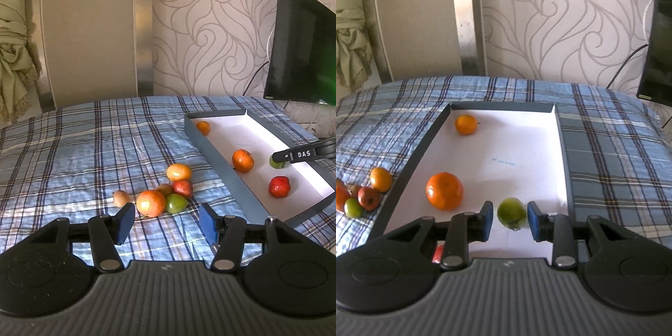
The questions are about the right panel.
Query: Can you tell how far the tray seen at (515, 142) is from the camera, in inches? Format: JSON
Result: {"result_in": 10.9}
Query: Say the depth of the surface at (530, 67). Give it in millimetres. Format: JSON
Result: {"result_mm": 518}
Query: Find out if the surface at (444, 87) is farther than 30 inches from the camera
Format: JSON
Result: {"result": false}
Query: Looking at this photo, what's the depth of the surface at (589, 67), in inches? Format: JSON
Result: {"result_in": 18.6}
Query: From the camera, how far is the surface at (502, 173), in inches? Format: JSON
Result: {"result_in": 9.4}
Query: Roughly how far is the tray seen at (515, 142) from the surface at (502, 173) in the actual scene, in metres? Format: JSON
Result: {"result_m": 0.061}
